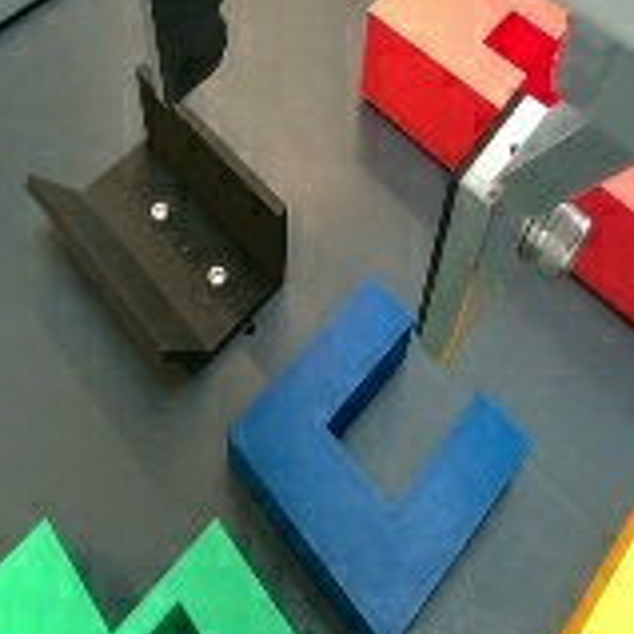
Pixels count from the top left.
Input: What's nearer the camera in this picture, point [632, 548] or point [496, 101]? Return JSON.
Output: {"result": "point [632, 548]"}
Input: camera to the black fixture seen at [165, 233] distance pls
Give it in cm. Return JSON.
Output: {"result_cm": 35.9}
Input: Measure the straight-line distance from point [632, 548] to the black fixture seen at [165, 233]. Give it in cm. Return JSON.
Output: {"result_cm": 26.1}
Input: What distance separates point [560, 320] from the camera, in cm? Return JSON.
Output: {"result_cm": 35.8}
